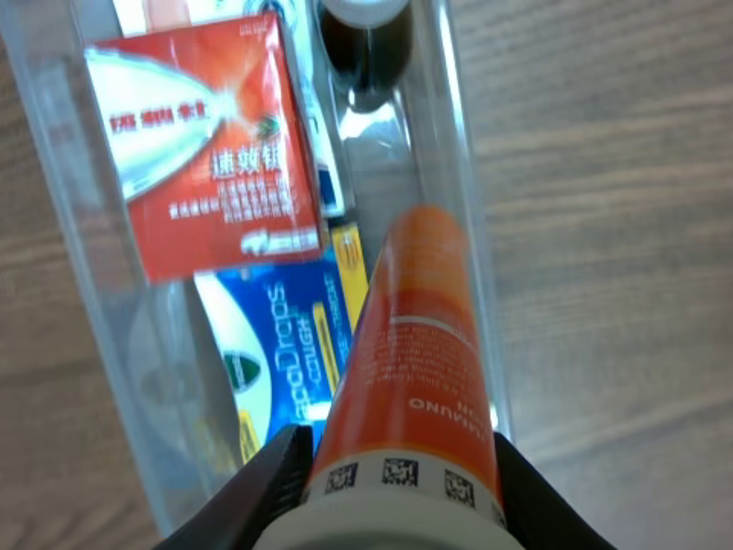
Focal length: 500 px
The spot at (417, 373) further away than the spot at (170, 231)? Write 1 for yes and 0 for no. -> 0
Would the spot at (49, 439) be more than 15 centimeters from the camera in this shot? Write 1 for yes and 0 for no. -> 1
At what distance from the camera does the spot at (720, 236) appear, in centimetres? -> 25.1 centimeters
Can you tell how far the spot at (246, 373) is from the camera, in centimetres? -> 23.7 centimeters
